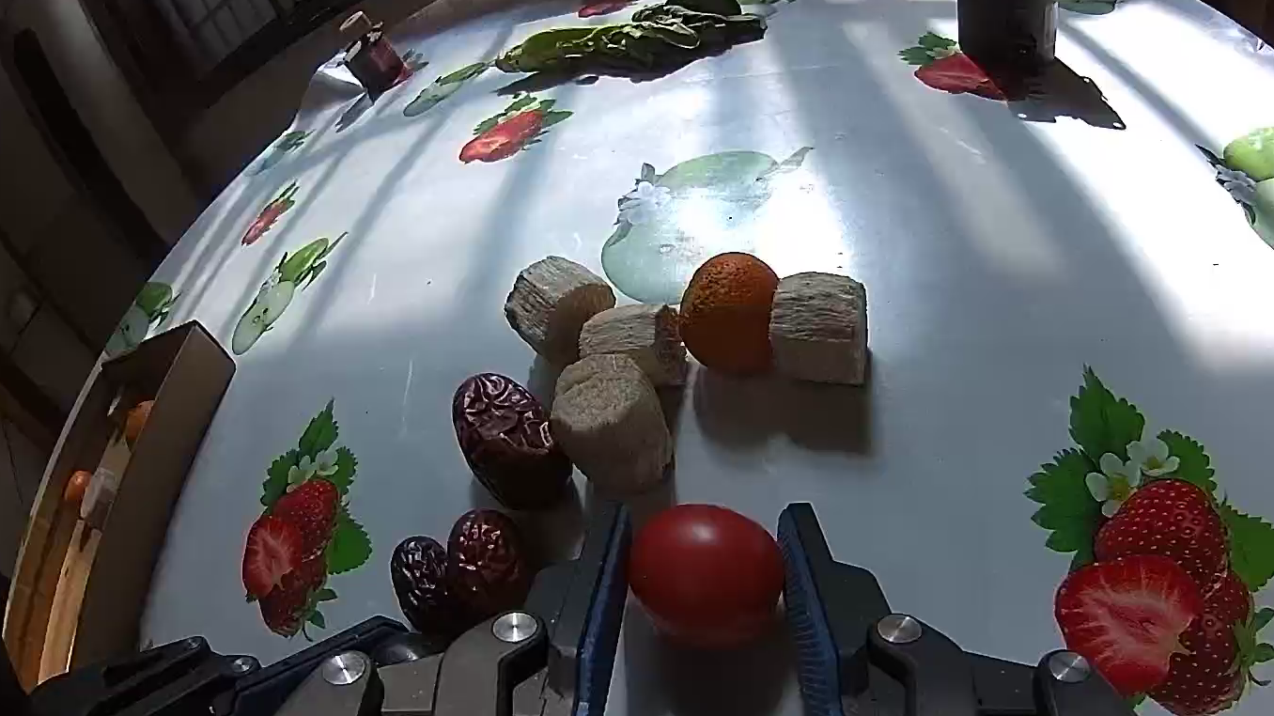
Teleop here, how wide is the small orange at (725, 305) so I can set the jaws in centimetres?
From the image, the width of the small orange at (725, 305) is estimated at 2.3 cm.
How much is the distance from the small round red tomato at (705, 568) to the small orange at (725, 305) in centimetres?
Straight-line distance, the small round red tomato at (705, 568) to the small orange at (725, 305): 6.8 cm.
